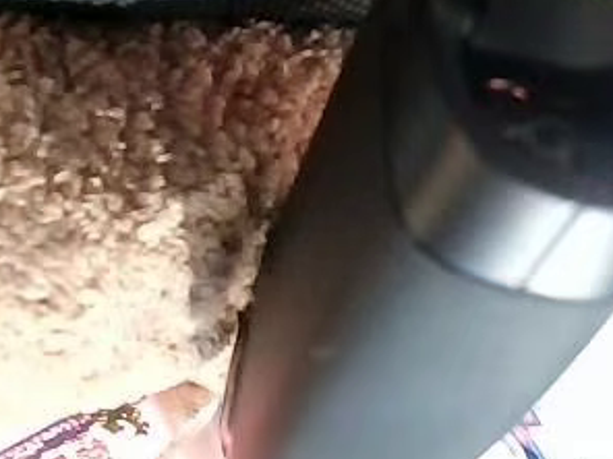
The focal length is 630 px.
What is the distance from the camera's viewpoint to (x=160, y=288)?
0.089 meters

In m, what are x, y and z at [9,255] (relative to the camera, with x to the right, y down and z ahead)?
(-0.043, 0.004, 0.086)

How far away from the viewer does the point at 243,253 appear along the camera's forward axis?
8.6cm

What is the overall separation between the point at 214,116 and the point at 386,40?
0.092ft

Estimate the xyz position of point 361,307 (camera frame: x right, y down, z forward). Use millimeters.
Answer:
(6, 8, 69)

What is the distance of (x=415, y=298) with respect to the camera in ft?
0.214

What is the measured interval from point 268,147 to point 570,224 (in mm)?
39

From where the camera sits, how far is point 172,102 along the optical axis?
0.260 feet

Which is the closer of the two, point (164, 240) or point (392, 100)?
point (392, 100)

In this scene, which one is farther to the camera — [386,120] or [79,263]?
[79,263]

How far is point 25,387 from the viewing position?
0.087 metres

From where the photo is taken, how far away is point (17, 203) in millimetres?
84

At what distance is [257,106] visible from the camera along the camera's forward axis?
8.2 centimetres

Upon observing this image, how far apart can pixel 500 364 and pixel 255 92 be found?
4.3 cm

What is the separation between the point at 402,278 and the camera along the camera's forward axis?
6.4 cm

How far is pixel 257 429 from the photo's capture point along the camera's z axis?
8.8 centimetres

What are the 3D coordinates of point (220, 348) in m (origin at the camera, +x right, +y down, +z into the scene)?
(-0.013, 0.018, 0.094)

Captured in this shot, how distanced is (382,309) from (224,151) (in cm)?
2.9

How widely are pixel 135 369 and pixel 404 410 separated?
39 mm

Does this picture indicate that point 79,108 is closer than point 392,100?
No
